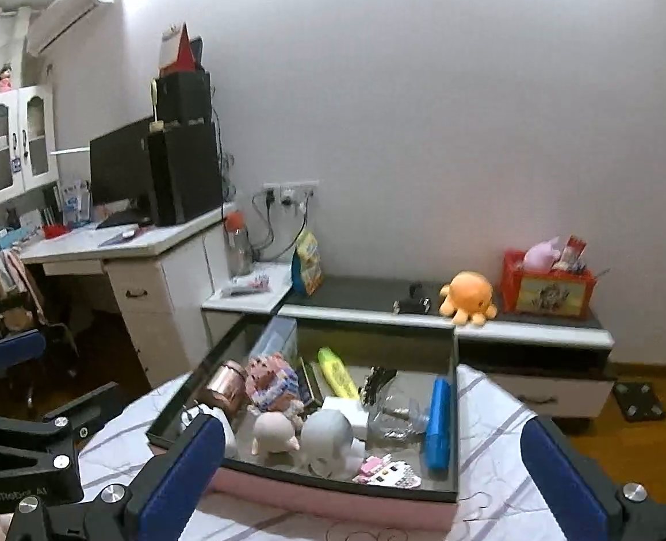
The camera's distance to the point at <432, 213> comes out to 4.2 ft.
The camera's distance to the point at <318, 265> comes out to 4.6 ft.
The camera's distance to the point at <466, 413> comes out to 1.1 ft.
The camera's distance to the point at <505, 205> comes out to 3.9 ft.
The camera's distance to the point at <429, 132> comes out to 3.9 ft.
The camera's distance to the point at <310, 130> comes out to 4.3 ft.
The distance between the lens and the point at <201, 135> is 4.1 ft.
